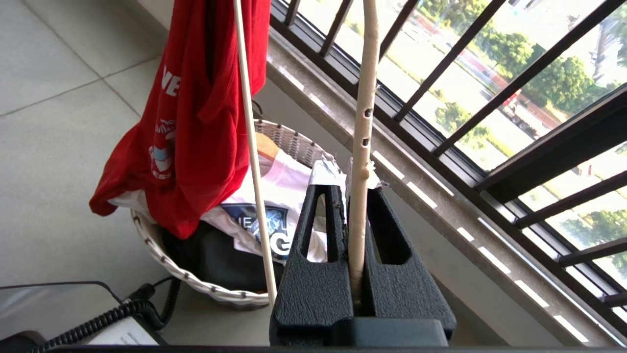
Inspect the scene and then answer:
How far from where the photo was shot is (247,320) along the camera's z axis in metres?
0.771

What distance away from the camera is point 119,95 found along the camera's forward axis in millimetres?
957

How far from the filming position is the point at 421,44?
704 mm

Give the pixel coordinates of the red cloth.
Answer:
[196,123]

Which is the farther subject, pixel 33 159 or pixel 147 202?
pixel 33 159

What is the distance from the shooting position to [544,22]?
546 mm

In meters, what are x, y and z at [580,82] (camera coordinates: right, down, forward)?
(0.493, -0.178, 0.588)

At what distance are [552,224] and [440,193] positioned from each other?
0.951ft

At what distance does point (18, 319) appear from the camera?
1.461ft

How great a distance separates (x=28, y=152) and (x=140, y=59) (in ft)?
1.438

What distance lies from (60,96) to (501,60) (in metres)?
1.124

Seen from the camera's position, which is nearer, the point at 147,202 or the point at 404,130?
the point at 147,202

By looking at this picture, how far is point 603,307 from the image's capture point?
735mm

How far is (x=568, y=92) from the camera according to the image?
611 millimetres

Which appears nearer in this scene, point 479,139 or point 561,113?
point 561,113

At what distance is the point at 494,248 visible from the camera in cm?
79.5

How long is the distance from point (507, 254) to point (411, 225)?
0.242m

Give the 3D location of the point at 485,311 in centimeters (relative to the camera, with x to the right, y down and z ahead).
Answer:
(46.9, 36.8, 87.2)
